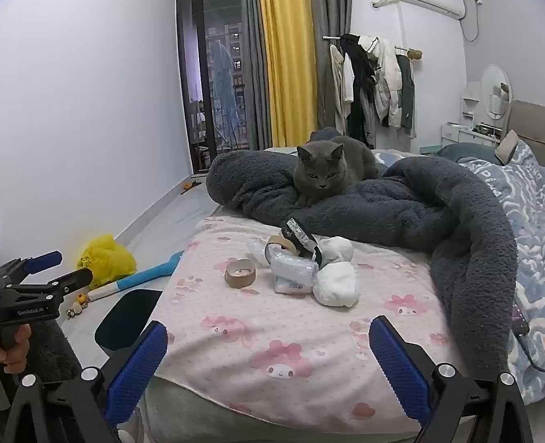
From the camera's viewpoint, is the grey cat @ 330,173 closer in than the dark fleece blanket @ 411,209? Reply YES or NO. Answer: NO
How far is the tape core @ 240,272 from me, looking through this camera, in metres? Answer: about 0.393 metres
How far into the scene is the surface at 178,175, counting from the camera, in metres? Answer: about 2.300 metres
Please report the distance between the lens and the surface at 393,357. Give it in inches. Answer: about 3.2 inches
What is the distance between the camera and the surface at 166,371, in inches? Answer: about 9.9 inches
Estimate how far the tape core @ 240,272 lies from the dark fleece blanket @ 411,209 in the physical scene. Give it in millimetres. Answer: about 347 millimetres
